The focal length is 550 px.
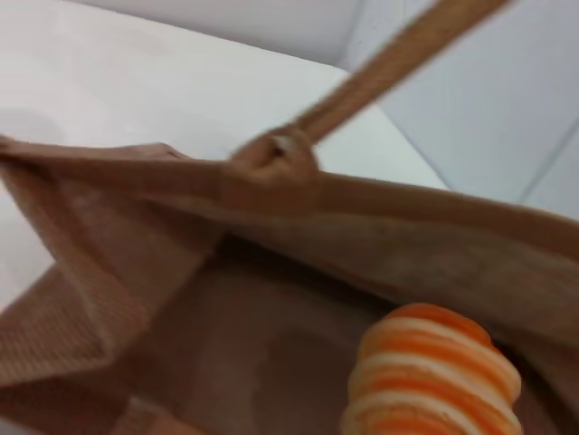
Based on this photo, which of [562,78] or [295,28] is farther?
[295,28]

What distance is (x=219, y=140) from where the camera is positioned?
0.524 metres

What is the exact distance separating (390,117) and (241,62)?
21.0cm

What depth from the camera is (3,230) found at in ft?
1.082

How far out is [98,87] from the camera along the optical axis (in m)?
0.524

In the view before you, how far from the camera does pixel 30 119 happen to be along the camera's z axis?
445 mm

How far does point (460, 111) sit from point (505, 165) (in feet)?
0.309

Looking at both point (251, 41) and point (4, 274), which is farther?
point (251, 41)

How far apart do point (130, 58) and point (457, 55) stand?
360 mm

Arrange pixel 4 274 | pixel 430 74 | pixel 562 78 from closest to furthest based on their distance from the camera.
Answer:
1. pixel 4 274
2. pixel 562 78
3. pixel 430 74

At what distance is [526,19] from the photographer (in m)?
0.525

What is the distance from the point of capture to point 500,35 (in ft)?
1.823

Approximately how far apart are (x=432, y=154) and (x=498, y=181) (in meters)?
0.109

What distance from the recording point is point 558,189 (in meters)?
0.502

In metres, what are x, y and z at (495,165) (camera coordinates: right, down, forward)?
(0.207, -0.055, 0.573)

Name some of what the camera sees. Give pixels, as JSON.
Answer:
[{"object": "handle", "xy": [389, 68]}, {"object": "bag", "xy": [182, 300]}, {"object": "bread", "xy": [434, 375]}]

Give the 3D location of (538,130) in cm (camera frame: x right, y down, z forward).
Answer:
(23.0, -8.4, 52.2)

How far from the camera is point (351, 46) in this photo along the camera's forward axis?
824 millimetres
